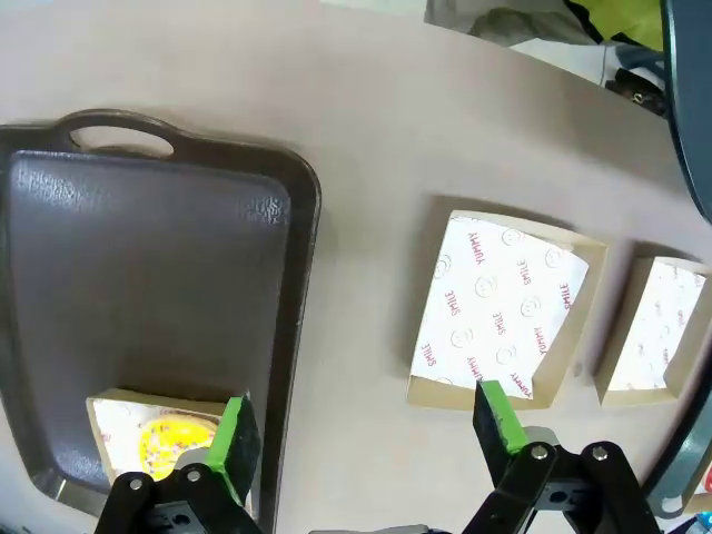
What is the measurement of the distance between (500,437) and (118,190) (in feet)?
0.903

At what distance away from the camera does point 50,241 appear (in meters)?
0.252

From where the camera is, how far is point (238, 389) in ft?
0.976

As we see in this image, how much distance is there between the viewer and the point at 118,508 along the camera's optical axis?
72 mm

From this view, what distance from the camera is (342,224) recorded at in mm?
270

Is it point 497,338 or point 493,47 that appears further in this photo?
point 497,338

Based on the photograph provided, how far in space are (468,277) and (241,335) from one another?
17.1 centimetres

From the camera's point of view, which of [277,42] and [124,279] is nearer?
[277,42]

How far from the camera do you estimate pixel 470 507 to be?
1.201ft

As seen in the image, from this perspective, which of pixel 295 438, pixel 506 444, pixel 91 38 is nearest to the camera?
pixel 506 444

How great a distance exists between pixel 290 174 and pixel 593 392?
1.102ft

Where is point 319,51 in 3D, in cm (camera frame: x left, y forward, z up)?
(2.3, 23.6, 14.4)

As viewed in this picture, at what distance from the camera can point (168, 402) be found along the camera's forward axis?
0.279 m

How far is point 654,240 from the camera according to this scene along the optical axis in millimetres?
293

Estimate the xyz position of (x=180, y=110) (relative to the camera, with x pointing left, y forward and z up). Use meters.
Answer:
(0.117, 0.239, 0.109)

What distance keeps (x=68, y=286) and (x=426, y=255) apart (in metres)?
0.279

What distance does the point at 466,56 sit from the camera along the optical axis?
0.796 feet

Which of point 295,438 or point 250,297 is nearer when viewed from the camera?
point 250,297

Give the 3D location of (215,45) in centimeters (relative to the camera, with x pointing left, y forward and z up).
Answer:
(9.3, 22.8, 15.2)

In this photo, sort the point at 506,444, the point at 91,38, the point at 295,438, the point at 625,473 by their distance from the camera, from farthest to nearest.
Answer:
1. the point at 295,438
2. the point at 91,38
3. the point at 506,444
4. the point at 625,473

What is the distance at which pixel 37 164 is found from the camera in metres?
0.234

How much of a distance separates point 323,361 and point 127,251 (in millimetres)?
167

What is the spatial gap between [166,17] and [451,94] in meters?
0.206
